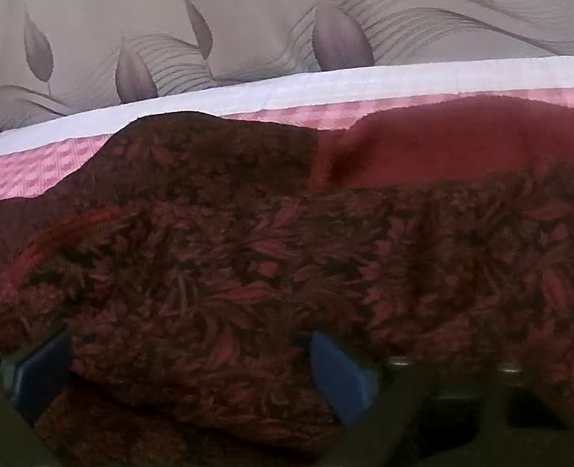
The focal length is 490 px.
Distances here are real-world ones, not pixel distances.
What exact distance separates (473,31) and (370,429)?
0.387 metres

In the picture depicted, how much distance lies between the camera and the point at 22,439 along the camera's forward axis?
0.196 ft

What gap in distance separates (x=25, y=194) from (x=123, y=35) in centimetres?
20.3

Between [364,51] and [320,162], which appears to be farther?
[364,51]

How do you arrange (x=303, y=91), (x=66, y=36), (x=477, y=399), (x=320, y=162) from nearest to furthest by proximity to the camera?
(x=477, y=399) → (x=320, y=162) → (x=303, y=91) → (x=66, y=36)

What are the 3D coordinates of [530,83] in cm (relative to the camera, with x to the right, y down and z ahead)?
(17.8, -10.2, 31.6)

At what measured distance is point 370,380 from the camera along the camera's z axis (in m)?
0.096

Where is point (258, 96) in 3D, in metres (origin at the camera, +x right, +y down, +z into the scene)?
(-0.023, -0.118, 0.421)

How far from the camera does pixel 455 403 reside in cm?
8.4

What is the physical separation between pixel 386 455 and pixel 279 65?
41.8 cm

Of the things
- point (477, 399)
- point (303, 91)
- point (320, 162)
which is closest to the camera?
point (477, 399)

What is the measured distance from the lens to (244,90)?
0.443 metres

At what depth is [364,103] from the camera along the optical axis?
35.7 centimetres

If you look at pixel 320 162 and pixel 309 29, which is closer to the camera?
pixel 320 162

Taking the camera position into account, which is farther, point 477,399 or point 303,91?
point 303,91

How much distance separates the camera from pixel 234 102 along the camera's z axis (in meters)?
0.426

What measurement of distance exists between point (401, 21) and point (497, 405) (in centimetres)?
37.6

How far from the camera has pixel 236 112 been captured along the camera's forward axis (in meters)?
0.405

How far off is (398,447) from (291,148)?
0.671ft

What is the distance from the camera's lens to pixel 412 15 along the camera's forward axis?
1.250 ft

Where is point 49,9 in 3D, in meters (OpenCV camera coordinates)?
(-0.262, -0.257, 0.479)

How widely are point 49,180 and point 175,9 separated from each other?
0.665ft

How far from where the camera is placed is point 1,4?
0.486 metres
